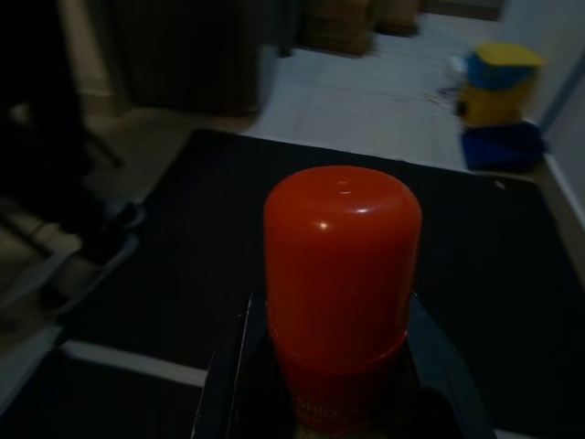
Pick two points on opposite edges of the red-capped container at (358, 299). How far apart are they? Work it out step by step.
True size ≈ 2.4 cm
Edges: (268, 299), (408, 299)
Apparent size = 408 - 268 = 140 px
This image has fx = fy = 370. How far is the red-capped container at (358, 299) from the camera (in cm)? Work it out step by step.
Depth = focal length · true size / apparent size = 370 · 2.4 / 140 = 6.3 cm
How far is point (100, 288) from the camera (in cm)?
91.8
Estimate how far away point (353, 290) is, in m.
0.058
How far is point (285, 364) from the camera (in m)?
0.066
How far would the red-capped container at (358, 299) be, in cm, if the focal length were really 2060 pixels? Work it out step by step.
Depth = focal length · true size / apparent size = 2060 · 2.4 / 140 = 35.3 cm
